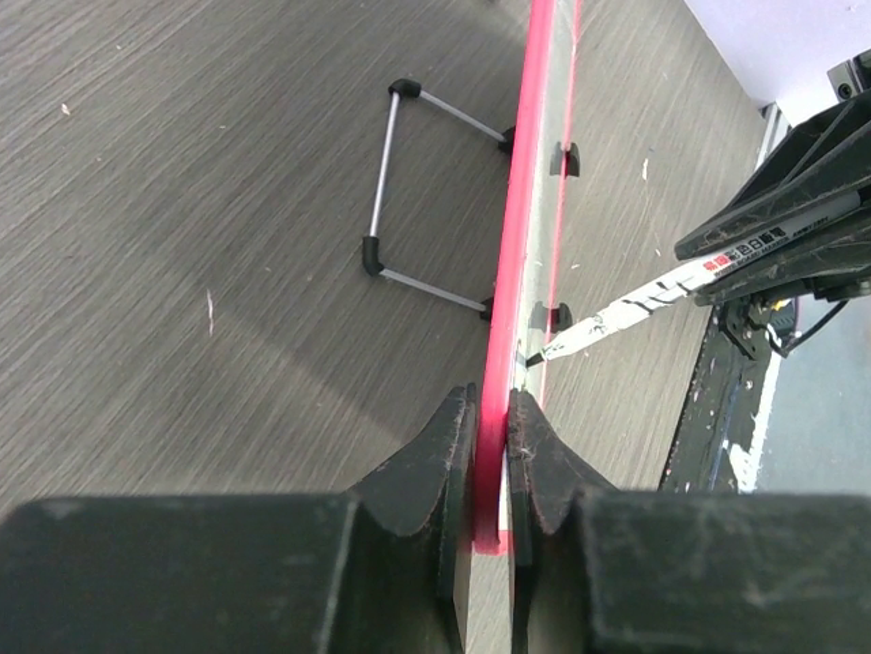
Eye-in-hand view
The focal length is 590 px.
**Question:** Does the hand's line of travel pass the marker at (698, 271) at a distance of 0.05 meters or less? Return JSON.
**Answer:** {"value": false}

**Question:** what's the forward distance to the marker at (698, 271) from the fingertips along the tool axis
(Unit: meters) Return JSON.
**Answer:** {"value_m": 0.058}

